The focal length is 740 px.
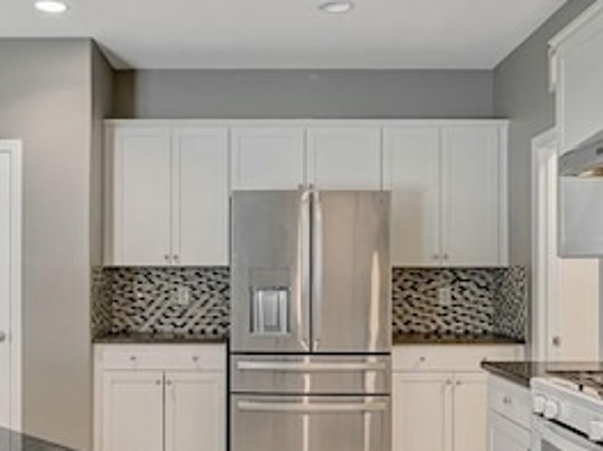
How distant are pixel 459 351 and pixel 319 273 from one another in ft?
3.28

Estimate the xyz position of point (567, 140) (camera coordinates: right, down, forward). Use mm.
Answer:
(991, -311, 2881)

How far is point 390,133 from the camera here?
4737 millimetres

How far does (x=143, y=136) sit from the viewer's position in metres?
4.62

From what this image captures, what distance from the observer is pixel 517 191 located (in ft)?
15.1

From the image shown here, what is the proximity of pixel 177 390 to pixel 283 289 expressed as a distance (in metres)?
0.91

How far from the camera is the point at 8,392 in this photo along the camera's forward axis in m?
4.10

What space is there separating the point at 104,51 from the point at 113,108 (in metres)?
0.43

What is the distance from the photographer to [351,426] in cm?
416

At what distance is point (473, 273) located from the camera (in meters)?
5.03

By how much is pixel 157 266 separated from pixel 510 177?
229 centimetres

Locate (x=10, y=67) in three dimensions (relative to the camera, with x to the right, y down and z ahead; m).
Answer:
(-1.69, -0.91, 4.24)

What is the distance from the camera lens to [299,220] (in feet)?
13.8

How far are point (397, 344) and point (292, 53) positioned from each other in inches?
74.7

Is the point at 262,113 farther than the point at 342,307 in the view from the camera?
Yes

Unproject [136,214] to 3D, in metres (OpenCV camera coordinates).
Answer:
(-1.04, -0.07, 4.61)

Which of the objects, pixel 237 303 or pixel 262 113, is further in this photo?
pixel 262 113

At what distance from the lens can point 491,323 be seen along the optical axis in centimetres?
501

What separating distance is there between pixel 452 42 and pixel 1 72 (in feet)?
8.66

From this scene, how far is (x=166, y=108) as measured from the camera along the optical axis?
4919 mm
